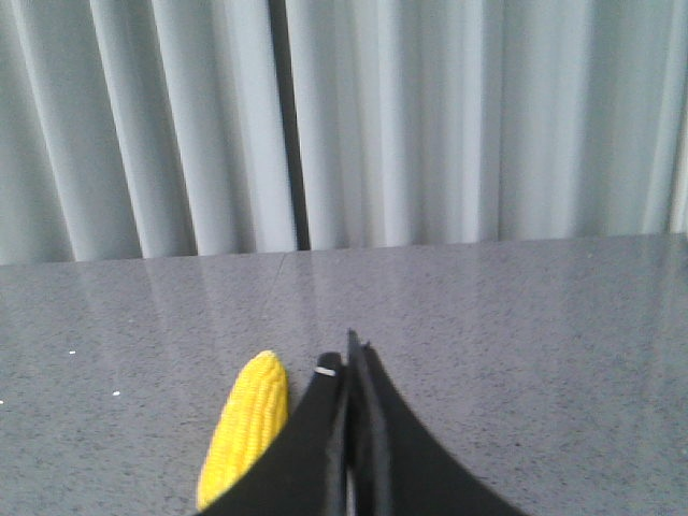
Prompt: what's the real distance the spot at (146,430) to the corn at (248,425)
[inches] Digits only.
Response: 4.9

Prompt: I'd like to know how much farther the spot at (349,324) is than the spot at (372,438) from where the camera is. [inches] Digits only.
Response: 19.8

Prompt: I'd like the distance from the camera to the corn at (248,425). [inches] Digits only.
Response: 14.5

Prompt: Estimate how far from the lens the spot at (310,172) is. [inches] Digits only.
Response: 30.5

